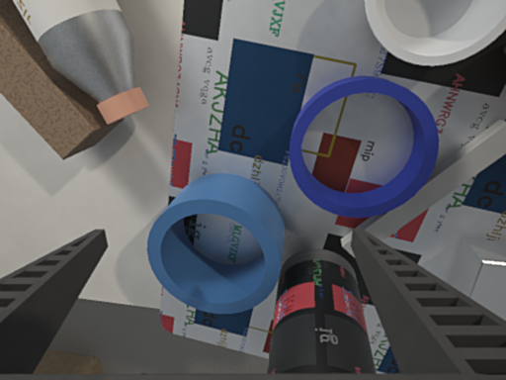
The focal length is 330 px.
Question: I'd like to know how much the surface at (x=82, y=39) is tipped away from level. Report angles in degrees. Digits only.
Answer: 26

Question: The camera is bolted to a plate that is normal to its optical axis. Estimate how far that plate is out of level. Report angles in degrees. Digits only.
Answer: 25

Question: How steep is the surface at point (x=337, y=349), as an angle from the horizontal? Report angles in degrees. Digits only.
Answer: 90

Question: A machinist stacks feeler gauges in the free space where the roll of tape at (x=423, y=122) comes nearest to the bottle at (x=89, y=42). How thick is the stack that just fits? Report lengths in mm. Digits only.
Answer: 97

